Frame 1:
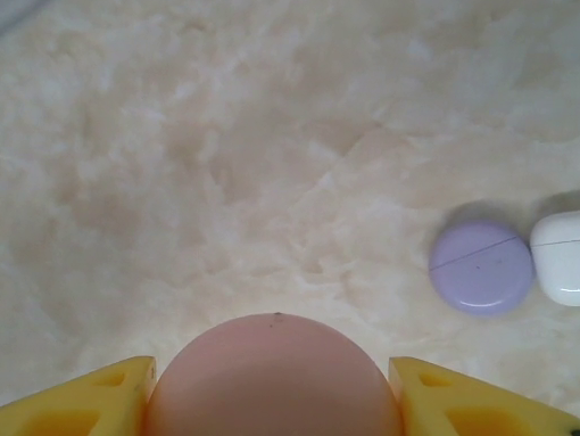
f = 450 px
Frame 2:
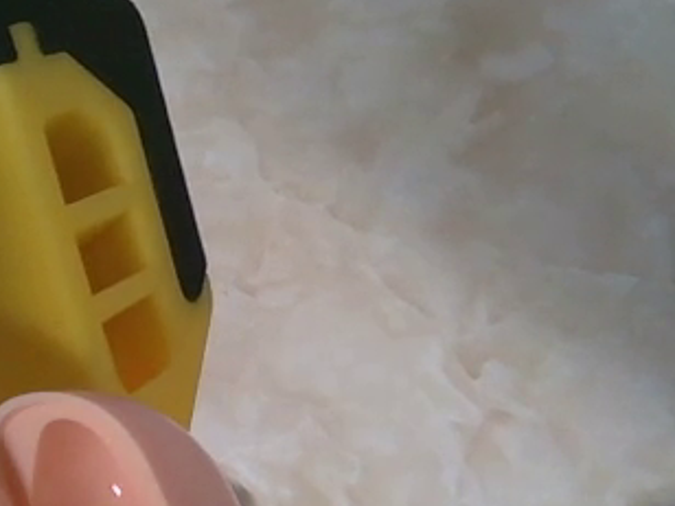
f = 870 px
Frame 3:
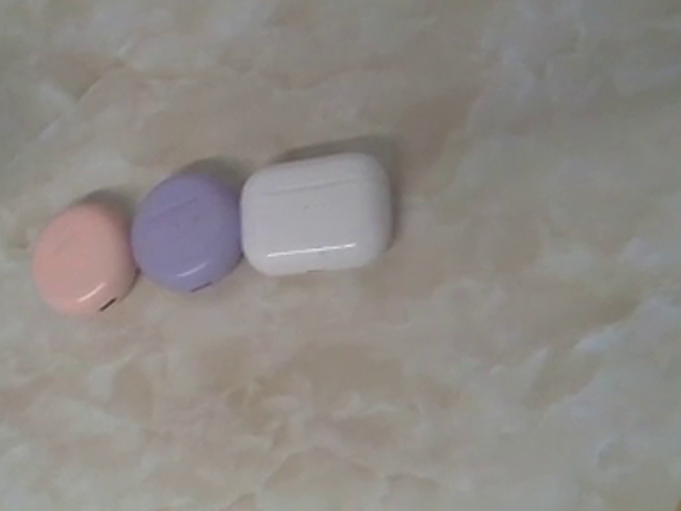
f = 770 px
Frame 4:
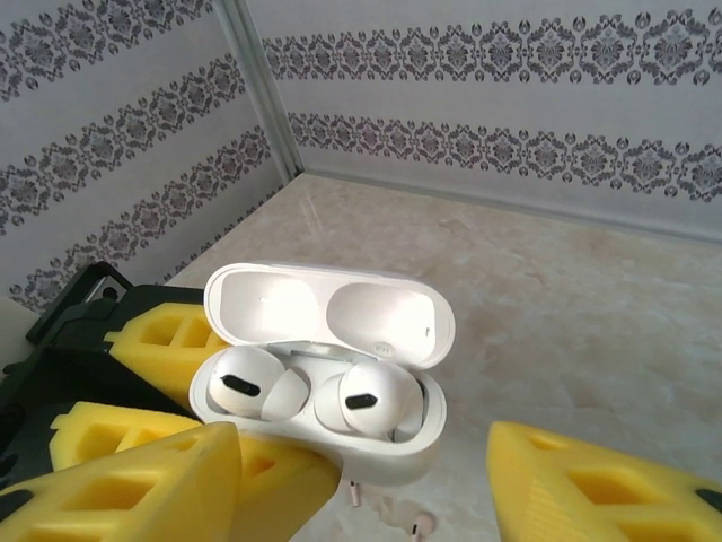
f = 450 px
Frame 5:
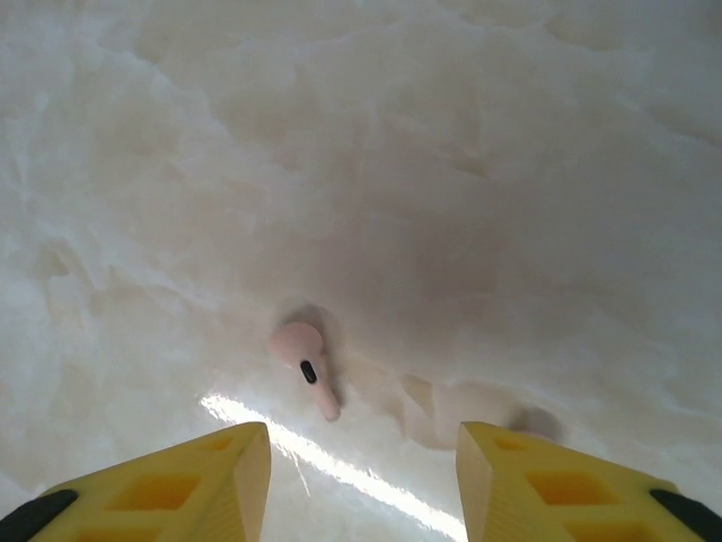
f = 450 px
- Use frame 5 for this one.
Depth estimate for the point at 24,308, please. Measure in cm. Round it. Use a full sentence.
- From the lens, the point at 24,308 is about 16 centimetres away.
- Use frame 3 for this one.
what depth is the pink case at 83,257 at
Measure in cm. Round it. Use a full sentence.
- Judging by eye, the pink case at 83,257 is 32 centimetres from the camera.
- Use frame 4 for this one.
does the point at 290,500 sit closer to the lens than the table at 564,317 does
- Yes.
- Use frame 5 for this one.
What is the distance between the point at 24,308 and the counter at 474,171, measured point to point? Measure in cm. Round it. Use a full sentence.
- The vector from the point at 24,308 to the counter at 474,171 has a length of 16 centimetres.
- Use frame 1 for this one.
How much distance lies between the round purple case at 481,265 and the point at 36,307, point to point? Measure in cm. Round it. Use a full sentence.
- A string stretched from the round purple case at 481,265 to the point at 36,307 would measure 36 centimetres.
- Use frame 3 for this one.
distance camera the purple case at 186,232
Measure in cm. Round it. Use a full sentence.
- The range from the camera to the purple case at 186,232 is 30 centimetres.
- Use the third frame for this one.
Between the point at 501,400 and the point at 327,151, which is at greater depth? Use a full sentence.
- When the point at 501,400 and the point at 327,151 are compared by camera distance, the farther is the point at 327,151.
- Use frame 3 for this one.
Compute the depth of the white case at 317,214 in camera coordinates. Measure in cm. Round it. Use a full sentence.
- The depth of the white case at 317,214 is 29 centimetres.
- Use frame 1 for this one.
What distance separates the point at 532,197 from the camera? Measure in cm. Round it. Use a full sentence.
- Seen from the camera, the point at 532,197 lies at a depth of 24 centimetres.
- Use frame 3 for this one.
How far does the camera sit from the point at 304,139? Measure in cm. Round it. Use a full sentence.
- The point at 304,139 lies at roughly 32 centimetres from the camera.
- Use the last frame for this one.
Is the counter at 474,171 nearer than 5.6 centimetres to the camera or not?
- No.
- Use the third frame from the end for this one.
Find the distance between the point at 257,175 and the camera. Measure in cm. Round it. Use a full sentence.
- The picture puts the point at 257,175 at a depth of 30 centimetres.
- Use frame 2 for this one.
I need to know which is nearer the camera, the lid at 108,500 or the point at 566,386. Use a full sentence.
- In the comparison between the lid at 108,500 and the point at 566,386, the closer to the camera is the lid at 108,500.
